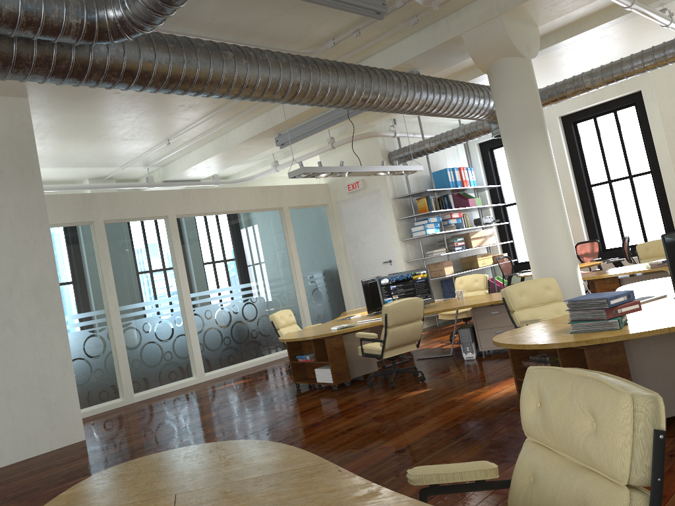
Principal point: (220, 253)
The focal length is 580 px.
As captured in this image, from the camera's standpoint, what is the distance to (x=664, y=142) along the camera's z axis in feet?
37.7

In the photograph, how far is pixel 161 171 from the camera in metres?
12.8

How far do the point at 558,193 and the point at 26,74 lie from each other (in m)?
6.26

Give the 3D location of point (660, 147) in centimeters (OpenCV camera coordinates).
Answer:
(869, -208, 1154)

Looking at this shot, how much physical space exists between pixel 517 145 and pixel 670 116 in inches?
253

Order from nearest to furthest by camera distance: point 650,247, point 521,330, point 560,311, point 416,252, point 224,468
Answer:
1. point 224,468
2. point 521,330
3. point 560,311
4. point 650,247
5. point 416,252

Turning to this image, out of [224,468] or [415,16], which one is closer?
[224,468]

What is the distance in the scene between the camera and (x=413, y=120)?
12904 millimetres

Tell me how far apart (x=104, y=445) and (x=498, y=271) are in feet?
36.7

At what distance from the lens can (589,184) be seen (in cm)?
1285

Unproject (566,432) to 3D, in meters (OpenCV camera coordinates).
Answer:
(1.10, 0.57, 1.85)

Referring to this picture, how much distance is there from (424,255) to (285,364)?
12.9ft

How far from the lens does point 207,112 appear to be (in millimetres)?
9623

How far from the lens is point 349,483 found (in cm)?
206

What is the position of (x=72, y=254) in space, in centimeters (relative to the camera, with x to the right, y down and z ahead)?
(-237, 3, 934)

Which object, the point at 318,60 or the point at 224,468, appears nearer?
the point at 224,468

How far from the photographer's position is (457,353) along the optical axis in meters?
8.45

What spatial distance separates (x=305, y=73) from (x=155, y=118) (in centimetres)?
394

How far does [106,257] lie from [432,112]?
5.41 metres

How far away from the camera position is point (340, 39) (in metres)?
7.62

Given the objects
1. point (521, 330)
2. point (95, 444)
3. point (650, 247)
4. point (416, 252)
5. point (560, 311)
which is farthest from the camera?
point (416, 252)

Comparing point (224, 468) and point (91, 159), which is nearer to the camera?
point (224, 468)

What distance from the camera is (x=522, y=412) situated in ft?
7.01
